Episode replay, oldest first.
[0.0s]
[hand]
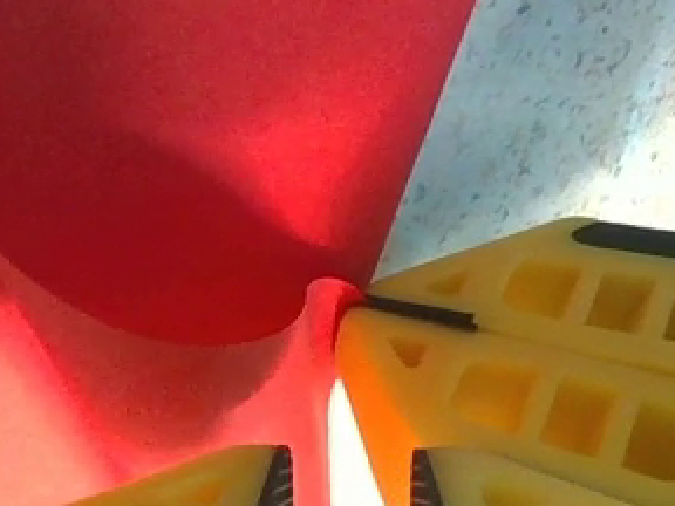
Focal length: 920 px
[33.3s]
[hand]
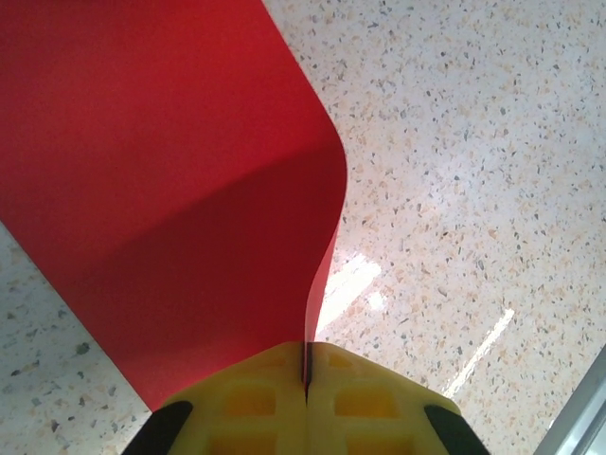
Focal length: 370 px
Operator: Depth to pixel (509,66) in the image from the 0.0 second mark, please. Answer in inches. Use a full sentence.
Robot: The camera sees pixel (509,66) in the image from the 0.0 second mark at a depth of 6.2 inches.
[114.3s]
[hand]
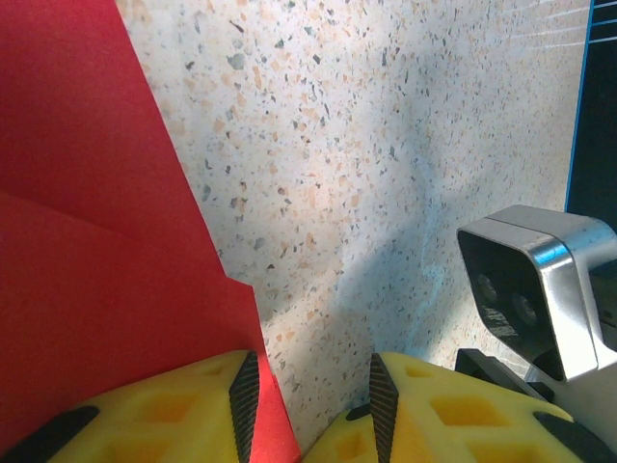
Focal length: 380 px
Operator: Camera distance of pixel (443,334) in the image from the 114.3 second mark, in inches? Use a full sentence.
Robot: Seen from the camera, pixel (443,334) in the image from the 114.3 second mark lies at a depth of 8.1 inches.
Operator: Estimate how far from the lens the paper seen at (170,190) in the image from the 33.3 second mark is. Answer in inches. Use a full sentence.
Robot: Measured from the camera, the paper seen at (170,190) in the image from the 33.3 second mark is 4.7 inches away.
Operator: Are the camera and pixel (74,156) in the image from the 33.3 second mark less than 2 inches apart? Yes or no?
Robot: no
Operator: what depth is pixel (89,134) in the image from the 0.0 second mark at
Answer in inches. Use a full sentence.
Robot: The image puts pixel (89,134) in the image from the 0.0 second mark at a depth of 4.1 inches.
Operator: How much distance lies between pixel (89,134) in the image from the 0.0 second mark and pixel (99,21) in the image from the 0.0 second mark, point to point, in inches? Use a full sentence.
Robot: The segment joining pixel (89,134) in the image from the 0.0 second mark and pixel (99,21) in the image from the 0.0 second mark has a length of 0.5 inches.
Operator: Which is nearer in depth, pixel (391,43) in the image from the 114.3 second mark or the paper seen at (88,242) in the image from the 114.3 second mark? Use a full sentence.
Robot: Measured from the camera, the closer of pixel (391,43) in the image from the 114.3 second mark and the paper seen at (88,242) in the image from the 114.3 second mark is the paper seen at (88,242) in the image from the 114.3 second mark.
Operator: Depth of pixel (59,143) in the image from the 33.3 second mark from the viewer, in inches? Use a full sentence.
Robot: From where the picture was taken, pixel (59,143) in the image from the 33.3 second mark is about 4.2 inches away.
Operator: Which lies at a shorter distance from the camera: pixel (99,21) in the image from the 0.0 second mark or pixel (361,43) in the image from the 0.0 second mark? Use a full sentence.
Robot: Between pixel (99,21) in the image from the 0.0 second mark and pixel (361,43) in the image from the 0.0 second mark, the one closer to the camera is pixel (99,21) in the image from the 0.0 second mark.
